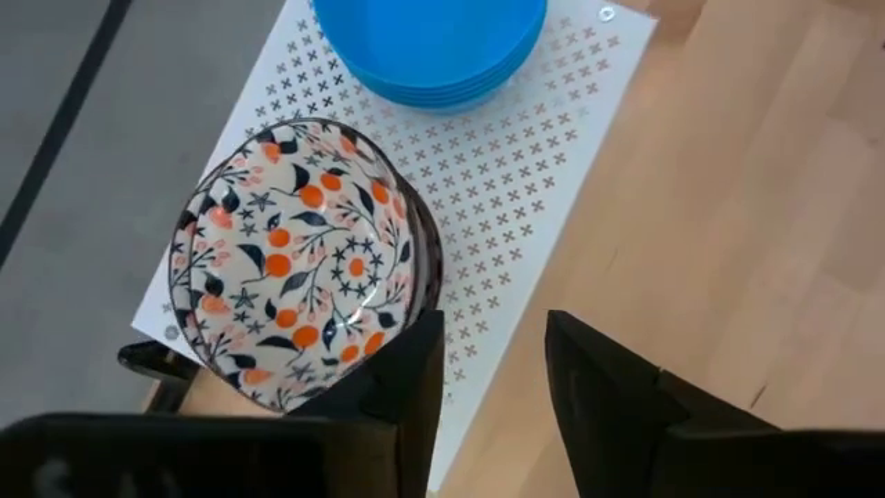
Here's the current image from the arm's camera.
Getting the TCP in line with the small white perforated stand at 492,161 takes 0.018 m to the right and 0.015 m up.
The forward distance from the fingertips along the approach axis to the small white perforated stand at 492,161 is 0.184 m.
